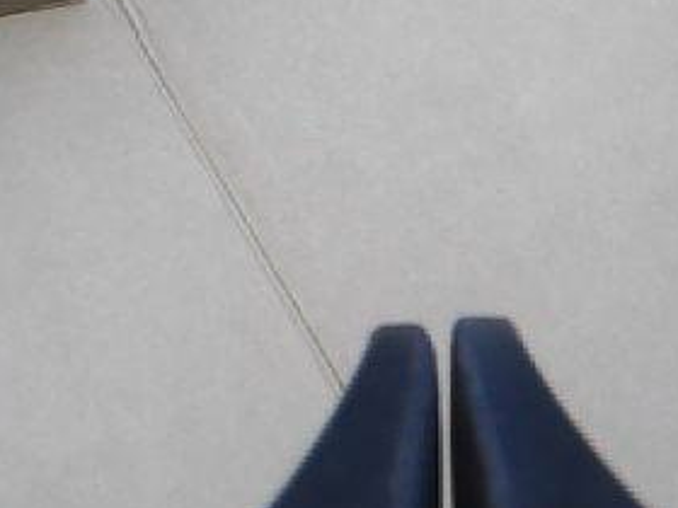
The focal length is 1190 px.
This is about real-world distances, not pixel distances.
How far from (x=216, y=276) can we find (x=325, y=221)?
0.114 ft

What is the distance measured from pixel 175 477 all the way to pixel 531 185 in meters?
0.126

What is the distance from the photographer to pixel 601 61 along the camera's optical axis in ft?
1.187

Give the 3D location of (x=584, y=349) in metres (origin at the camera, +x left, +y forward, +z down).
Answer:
(-0.066, 0.322, 0.025)

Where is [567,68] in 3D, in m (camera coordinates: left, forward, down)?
(-0.071, 0.362, -0.057)

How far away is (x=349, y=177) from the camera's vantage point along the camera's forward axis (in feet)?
1.171

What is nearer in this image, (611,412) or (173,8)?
(611,412)

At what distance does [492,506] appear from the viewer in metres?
0.085

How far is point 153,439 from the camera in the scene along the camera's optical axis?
33.0cm

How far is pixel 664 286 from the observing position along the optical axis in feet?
1.068

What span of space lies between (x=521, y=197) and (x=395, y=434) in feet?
0.841

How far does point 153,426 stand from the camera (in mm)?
331

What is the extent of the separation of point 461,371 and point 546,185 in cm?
24.7

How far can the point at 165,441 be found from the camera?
0.329 meters

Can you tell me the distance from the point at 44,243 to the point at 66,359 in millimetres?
39

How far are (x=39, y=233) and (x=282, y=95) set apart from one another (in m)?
0.083

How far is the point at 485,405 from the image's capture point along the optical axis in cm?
9.8

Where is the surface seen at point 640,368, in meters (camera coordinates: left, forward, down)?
(-0.079, 0.317, 0.030)

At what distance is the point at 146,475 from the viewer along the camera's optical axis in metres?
0.326
